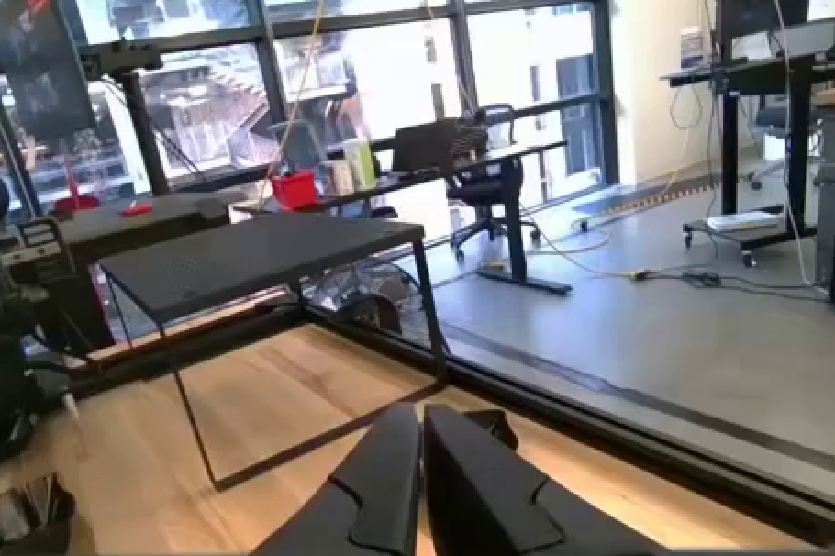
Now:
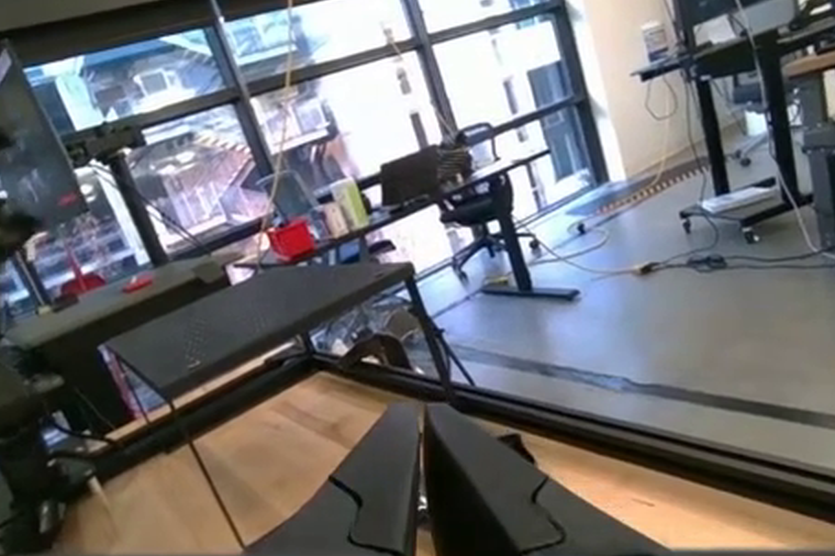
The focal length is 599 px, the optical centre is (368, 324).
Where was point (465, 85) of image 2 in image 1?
[492, 63]
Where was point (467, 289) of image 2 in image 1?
[461, 268]
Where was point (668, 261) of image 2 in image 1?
[664, 271]
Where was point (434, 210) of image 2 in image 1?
[441, 184]
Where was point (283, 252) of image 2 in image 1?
[285, 202]
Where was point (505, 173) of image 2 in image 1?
[518, 158]
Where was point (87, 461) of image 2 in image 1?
[64, 376]
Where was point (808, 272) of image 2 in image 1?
[798, 303]
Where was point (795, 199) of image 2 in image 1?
[799, 229]
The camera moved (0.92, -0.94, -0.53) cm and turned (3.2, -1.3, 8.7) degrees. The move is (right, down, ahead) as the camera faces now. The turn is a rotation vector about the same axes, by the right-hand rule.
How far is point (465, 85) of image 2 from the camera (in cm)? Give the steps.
In image 1: (492, 63)
Lens distortion: small
Corrected for the turn = (492, 63) rotated by (-3.2, 1.3, -8.7) degrees = (465, 84)
Parallax in y = 84 - 85 = -1 px, too small to triangulate
Depth by eye ≈ 423.8 cm
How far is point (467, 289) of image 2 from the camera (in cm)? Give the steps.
In image 1: (461, 268)
Lens distortion: small
Corrected for the turn = (461, 268) rotated by (-3.2, 1.3, -8.7) degrees = (467, 287)
Parallax in y = 287 - 289 = -2 px, too small to triangulate
Depth by eye ≈ 378.8 cm
